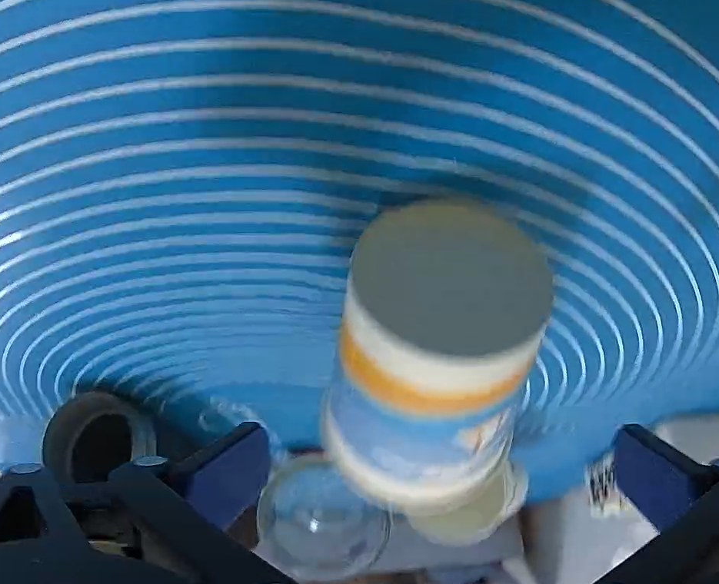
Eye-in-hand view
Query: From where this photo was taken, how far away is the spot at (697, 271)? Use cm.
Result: 18.4 centimeters or so.
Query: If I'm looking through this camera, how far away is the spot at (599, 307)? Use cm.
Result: Estimated at 20.7 centimeters.
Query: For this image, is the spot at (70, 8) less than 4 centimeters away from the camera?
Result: no
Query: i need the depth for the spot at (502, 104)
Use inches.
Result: The camera is 4.7 inches from the spot at (502, 104).
